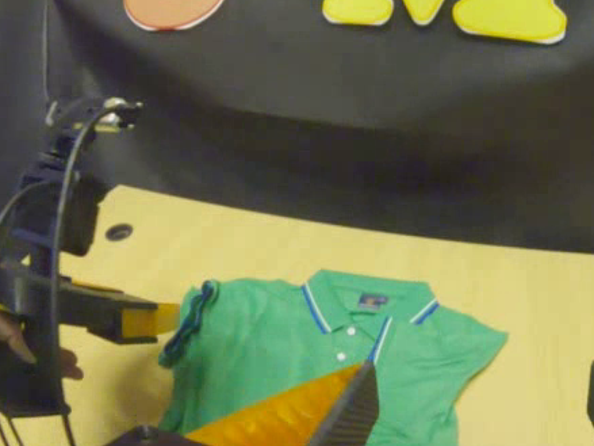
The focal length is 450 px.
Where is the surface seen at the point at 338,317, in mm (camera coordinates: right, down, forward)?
(45, 128, 515)

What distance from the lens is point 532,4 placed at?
396 mm

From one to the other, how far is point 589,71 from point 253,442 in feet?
1.80

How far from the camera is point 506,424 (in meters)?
0.35

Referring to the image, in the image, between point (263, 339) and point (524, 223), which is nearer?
point (263, 339)

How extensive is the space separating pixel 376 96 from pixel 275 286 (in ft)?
1.08

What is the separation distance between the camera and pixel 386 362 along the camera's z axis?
0.44 metres

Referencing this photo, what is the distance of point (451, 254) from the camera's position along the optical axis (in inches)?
23.83

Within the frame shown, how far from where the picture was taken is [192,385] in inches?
17.34

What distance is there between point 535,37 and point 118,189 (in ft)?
2.78

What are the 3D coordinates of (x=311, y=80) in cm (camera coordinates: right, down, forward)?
(1.1, -23.7, 62.5)

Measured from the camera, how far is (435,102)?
54.9cm

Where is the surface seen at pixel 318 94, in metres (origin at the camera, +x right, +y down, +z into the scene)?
(0.024, -0.216, 0.633)

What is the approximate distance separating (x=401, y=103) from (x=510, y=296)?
1.108ft

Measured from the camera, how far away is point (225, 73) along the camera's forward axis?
27.00 inches

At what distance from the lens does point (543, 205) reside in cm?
57.1

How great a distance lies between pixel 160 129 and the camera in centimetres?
84.0

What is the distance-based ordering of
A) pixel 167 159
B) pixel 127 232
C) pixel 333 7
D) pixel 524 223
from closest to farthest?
pixel 333 7 < pixel 524 223 < pixel 127 232 < pixel 167 159

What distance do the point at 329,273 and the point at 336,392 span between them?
46.0cm

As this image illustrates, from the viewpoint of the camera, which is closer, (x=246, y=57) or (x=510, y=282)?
(x=510, y=282)

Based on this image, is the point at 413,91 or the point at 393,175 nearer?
the point at 413,91

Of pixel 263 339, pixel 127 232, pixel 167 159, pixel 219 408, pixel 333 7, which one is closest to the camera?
pixel 219 408

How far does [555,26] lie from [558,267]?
0.39 metres
